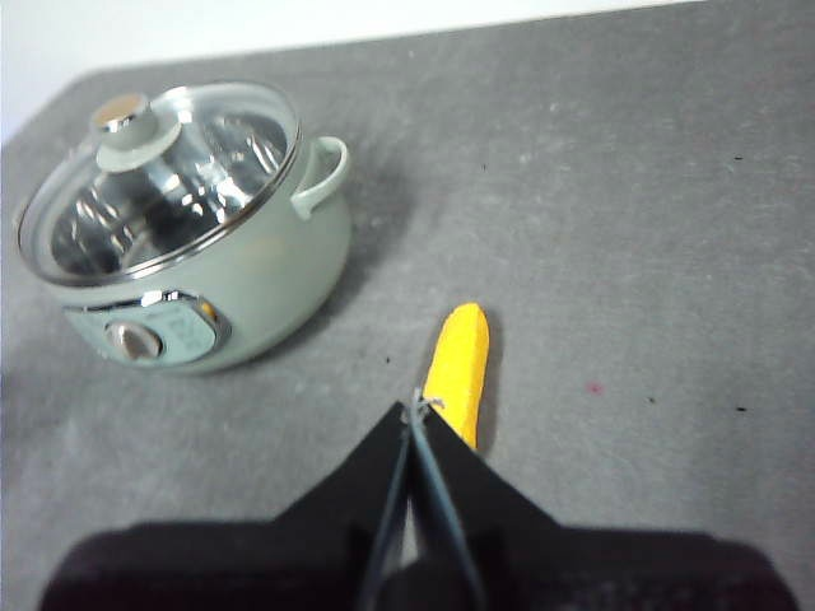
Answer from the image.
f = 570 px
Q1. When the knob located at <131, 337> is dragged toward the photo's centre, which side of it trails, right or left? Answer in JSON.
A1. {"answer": "left"}

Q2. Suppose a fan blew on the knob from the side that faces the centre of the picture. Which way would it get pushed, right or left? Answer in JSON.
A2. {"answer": "left"}

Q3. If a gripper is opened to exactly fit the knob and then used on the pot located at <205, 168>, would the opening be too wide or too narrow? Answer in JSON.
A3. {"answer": "too narrow"}

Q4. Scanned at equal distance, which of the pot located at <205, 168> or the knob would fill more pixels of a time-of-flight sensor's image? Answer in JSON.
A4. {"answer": "the pot"}

